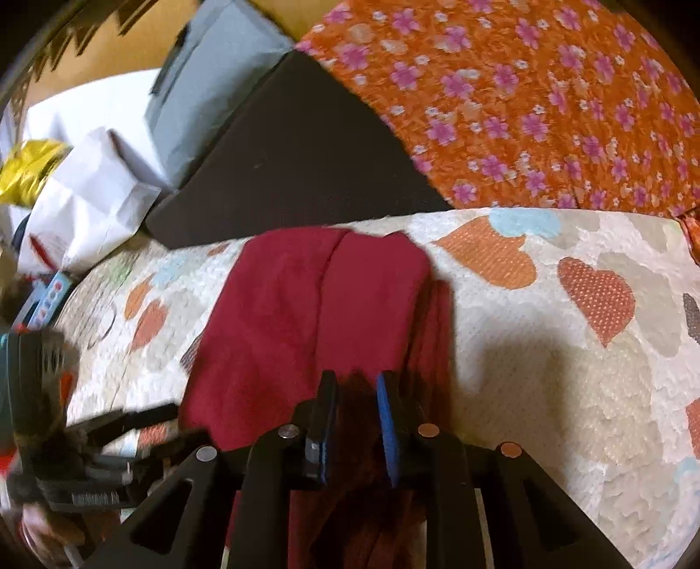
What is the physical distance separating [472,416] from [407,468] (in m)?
0.109

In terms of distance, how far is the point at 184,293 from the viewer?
34.3 cm

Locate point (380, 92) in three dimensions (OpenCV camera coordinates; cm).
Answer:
(3.1, -23.2, 22.0)

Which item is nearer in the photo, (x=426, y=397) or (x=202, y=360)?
(x=426, y=397)

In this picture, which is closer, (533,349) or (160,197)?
(533,349)

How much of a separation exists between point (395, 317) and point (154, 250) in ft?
2.126

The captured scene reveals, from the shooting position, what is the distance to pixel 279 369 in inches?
6.19

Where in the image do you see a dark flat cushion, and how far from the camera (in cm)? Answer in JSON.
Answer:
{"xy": [298, 166], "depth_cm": 31.6}

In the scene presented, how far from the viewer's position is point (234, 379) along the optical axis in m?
0.158

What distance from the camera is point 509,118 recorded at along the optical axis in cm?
19.9

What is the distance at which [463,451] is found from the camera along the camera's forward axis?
6.5cm

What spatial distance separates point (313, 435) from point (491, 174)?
0.327 metres

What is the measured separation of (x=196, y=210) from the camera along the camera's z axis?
16.41 inches

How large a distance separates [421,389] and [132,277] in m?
0.630

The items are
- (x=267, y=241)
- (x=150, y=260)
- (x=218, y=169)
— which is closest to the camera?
(x=267, y=241)

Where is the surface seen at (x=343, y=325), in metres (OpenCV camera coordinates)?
(-0.005, 0.011, 0.162)

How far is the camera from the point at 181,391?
0.242m

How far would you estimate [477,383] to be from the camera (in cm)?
16.5
